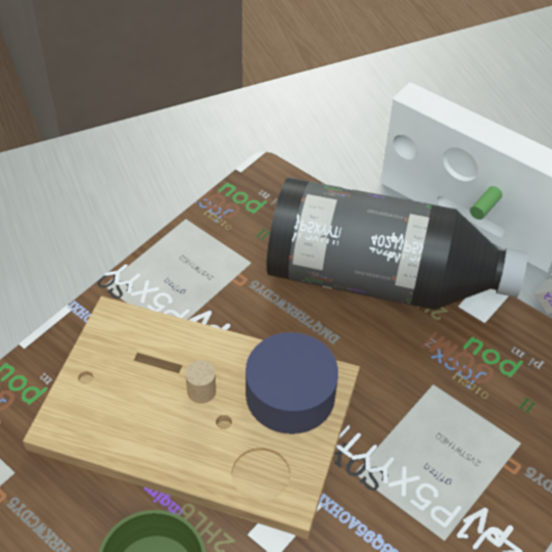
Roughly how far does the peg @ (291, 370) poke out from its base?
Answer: 2.7 cm.
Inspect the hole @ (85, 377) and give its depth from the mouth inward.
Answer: 0.5 cm.
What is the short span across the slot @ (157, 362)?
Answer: 0.7 cm.
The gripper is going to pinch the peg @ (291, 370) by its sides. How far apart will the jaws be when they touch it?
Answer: 5.5 cm.
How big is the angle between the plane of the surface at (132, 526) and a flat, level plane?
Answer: 75 deg.
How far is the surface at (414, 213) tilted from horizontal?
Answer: 8 deg.
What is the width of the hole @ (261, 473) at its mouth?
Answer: 3.4 cm.
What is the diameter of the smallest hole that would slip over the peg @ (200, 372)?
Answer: 1.8 cm.
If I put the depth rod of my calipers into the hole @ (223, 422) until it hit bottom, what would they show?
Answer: 0.7 cm.
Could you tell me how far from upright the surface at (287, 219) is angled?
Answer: 59 deg.
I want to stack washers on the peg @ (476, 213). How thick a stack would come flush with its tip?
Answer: 2.4 cm.
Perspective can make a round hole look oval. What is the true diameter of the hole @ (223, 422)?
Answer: 1.0 cm.
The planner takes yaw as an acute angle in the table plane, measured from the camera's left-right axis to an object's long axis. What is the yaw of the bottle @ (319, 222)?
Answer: 14 deg.
